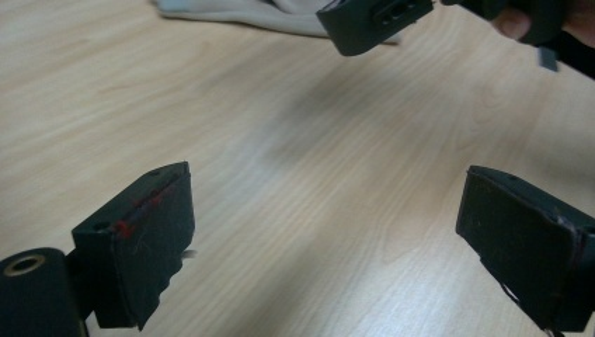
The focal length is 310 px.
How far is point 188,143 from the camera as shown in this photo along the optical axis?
8.25 inches

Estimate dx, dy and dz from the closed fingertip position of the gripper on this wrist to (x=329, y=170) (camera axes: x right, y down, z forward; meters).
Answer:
(0.013, -0.006, 0.105)

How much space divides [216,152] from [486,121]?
0.242m

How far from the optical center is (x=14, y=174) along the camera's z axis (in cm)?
17.6

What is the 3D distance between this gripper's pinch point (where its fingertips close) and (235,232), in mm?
88

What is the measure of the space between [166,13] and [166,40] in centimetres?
3.0

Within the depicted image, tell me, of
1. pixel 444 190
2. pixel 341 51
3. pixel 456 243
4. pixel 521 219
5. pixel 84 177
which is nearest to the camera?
pixel 521 219

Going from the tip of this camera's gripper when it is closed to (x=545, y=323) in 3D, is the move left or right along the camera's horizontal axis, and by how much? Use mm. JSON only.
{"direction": "right", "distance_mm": 44}

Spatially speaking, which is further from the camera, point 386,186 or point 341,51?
point 386,186

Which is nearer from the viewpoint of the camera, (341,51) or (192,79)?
(341,51)

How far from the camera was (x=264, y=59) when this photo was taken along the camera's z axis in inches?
10.67

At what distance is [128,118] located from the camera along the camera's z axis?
8.35 inches

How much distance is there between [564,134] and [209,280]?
1.123ft

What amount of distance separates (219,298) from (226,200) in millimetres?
58

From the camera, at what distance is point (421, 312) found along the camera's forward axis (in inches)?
6.91

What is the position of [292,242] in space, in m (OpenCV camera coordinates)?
(-0.003, 0.044, 0.185)

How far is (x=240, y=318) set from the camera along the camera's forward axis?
15.7 cm

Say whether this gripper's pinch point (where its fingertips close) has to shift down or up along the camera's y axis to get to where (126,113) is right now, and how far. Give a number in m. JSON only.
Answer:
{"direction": "up", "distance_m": 0.047}

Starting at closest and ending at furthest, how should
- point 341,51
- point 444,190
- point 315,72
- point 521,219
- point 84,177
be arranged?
point 521,219
point 341,51
point 84,177
point 444,190
point 315,72

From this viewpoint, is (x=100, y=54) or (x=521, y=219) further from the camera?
(x=100, y=54)

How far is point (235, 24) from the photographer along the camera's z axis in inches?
11.44

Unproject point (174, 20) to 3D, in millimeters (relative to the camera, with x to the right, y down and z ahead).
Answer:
(-113, -137, 279)

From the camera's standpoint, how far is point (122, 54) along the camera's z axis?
0.803ft

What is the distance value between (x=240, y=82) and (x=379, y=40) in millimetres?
152

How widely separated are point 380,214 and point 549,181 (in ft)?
0.529

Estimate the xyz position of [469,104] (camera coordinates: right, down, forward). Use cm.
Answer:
(16.4, -6.1, 28.9)

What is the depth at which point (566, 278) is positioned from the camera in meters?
0.061
